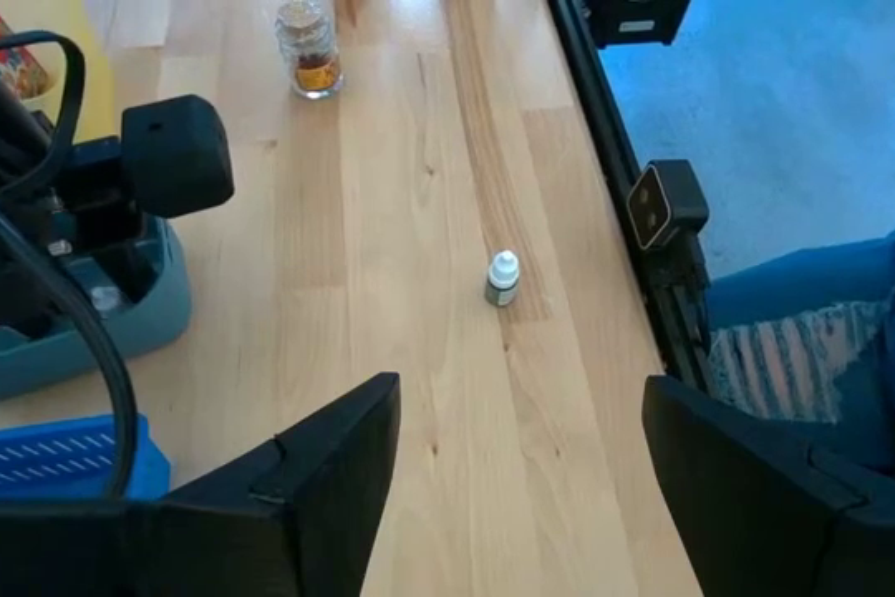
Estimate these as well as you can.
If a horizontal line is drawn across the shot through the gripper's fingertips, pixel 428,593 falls below it.
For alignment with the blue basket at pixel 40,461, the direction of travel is left.
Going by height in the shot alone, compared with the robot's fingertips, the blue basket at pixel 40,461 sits lower.
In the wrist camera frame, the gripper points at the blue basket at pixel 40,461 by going down.
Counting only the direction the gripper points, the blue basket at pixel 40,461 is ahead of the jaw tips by 12.6 cm.
